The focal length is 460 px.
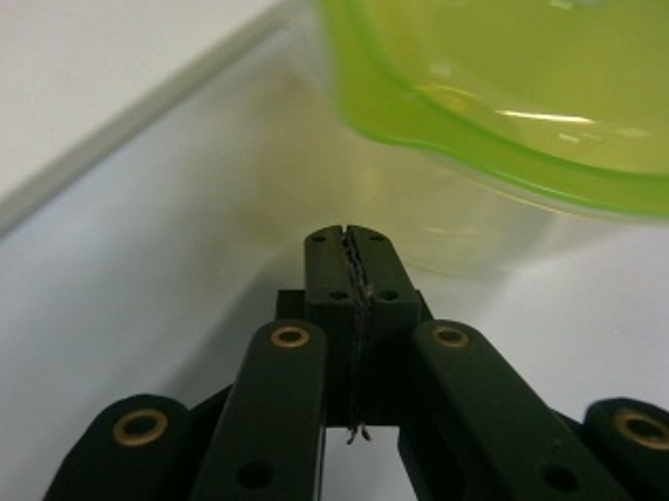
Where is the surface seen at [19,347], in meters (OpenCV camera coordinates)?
(-0.072, 0.022, 0.099)

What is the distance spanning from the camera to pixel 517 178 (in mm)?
136

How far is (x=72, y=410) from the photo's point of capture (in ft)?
0.31

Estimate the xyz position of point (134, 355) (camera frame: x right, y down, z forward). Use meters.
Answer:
(-0.047, 0.025, 0.103)

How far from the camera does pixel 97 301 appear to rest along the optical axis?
107 millimetres

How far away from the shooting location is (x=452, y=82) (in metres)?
0.17

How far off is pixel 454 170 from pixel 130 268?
0.09 meters

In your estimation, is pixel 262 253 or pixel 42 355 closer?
pixel 42 355

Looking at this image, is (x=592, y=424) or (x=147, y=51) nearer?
(x=592, y=424)

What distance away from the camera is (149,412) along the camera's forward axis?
0.194 feet

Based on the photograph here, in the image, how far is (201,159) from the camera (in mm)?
130

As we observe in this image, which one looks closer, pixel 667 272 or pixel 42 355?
pixel 42 355

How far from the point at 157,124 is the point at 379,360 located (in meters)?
0.10

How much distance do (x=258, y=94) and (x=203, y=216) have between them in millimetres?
48

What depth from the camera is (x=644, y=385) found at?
0.408 ft

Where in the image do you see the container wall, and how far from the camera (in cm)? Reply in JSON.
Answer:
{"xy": [527, 94], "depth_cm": 17.2}

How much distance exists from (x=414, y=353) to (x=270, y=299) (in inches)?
2.06

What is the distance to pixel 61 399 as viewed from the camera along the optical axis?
0.10 m
